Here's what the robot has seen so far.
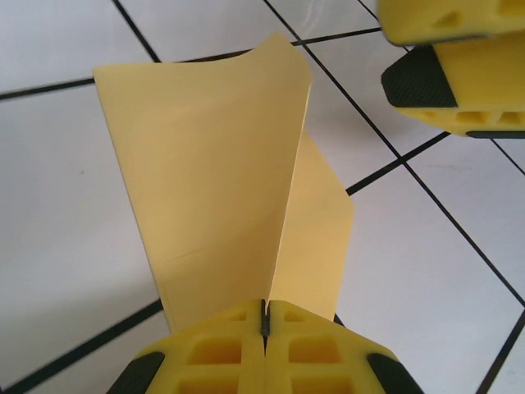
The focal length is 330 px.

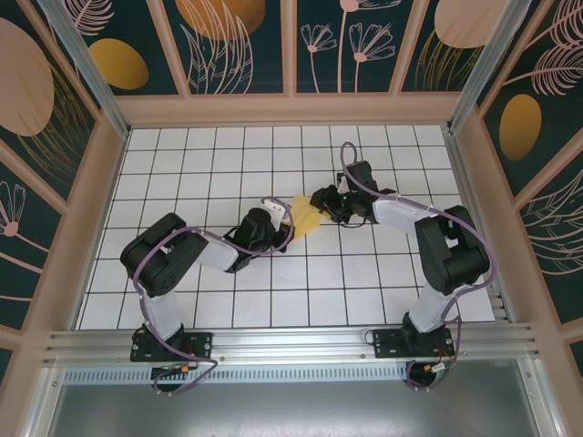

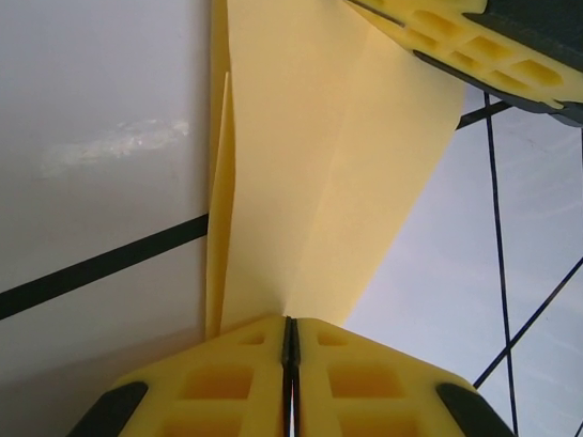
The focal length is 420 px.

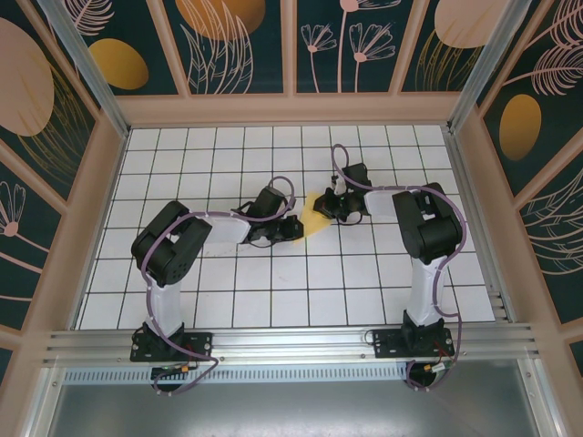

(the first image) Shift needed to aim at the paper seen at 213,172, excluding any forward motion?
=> Left 2.2 centimeters; up 2.0 centimeters.
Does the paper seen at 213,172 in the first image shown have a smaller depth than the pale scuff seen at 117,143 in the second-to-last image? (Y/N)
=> N.
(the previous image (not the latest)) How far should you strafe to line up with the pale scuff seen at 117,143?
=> Left 3.1 centimeters.
